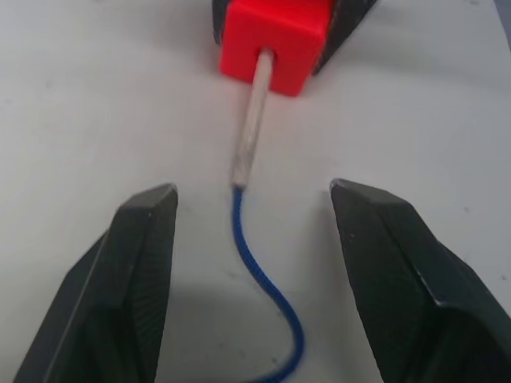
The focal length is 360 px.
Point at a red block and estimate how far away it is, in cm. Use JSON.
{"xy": [279, 12], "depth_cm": 10.1}
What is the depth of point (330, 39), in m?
0.109
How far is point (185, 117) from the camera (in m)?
0.114
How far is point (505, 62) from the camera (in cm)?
13.7
